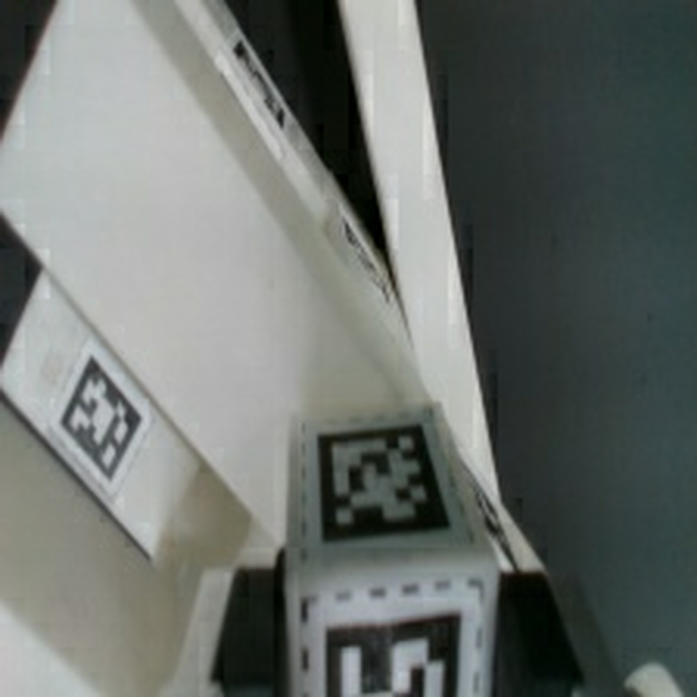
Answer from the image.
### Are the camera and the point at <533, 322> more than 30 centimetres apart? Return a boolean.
False

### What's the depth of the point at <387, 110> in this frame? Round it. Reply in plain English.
The point at <387, 110> sits 16 centimetres from the camera.

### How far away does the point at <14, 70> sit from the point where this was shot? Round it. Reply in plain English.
From the viewpoint of this photo, the point at <14, 70> is 17 centimetres away.

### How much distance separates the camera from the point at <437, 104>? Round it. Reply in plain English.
Relative to the camera, the point at <437, 104> sits at a depth of 19 centimetres.

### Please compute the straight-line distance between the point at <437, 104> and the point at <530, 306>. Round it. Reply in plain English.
Going straight from the point at <437, 104> to the point at <530, 306> covers 6 centimetres.

